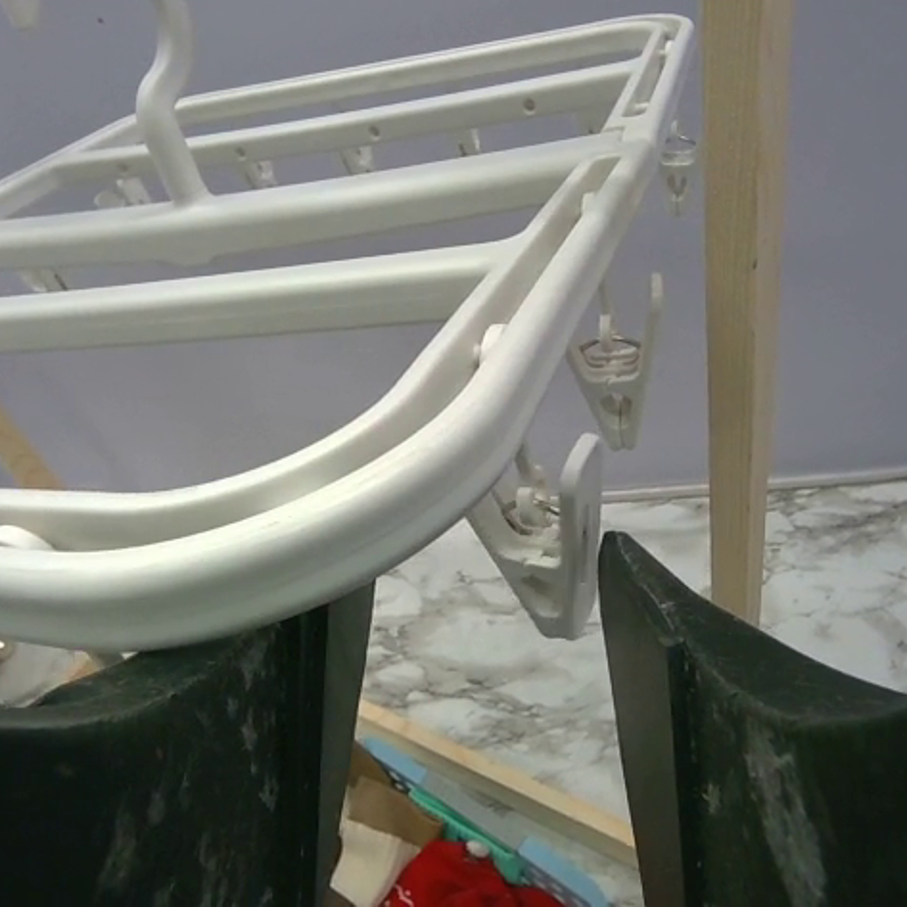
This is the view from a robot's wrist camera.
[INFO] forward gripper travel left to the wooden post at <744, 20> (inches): 3
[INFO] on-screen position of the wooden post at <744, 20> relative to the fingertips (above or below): above
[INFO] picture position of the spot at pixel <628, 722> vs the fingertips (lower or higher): lower
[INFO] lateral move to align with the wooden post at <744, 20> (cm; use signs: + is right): 5
